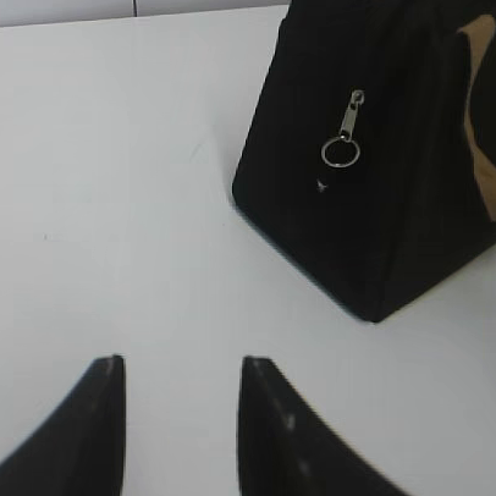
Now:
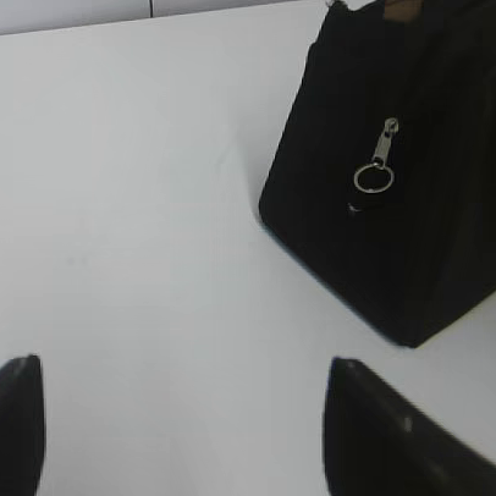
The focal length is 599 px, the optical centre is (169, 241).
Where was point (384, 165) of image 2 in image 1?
[350, 138]
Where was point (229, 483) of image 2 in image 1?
[192, 446]
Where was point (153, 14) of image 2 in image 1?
[136, 13]
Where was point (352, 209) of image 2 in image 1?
[320, 185]
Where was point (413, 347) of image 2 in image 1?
[375, 322]
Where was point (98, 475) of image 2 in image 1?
hidden
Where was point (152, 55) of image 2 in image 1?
[134, 51]
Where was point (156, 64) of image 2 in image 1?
[138, 59]
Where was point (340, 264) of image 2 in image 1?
[308, 241]
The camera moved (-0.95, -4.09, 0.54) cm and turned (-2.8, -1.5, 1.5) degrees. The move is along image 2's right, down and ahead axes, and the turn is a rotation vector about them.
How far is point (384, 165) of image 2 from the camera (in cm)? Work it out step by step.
Same point in image 1: (350, 138)
Lens distortion: small
Corrected for the turn = (350, 138) rotated by (2.8, 1.5, -1.5) degrees = (366, 102)
Disparity in y = 102 − 165 = -63 px
Pixels from centre = 102 − 241 = -139 px
Depth = (focal length × move down − pixels from centre × move ahead) ÷ disparity = (599 × (-4.09) − (-139) × 0.54) ÷ (-63) = (-2449.91 − (-75.06)) ÷ (-63) = -2374.85 ÷ (-63) = 37.7 cm
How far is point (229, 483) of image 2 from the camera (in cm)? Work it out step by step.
Same point in image 1: (192, 446)
Lens distortion: small
Corrected for the turn = (192, 446) rotated by (2.8, 1.5, -1.5) degrees = (212, 413)
Disparity in y = 413 − 483 = -70 px
Pixels from centre = 413 − 241 = 172 px
Depth = (focal length × move down − pixels from centre × move ahead) ÷ disparity = (599 × (-4.09) − 172 × 0.54) ÷ (-70) = (-2449.91 − 92.88) ÷ (-70) = -2542.79 ÷ (-70) = 36.3 cm
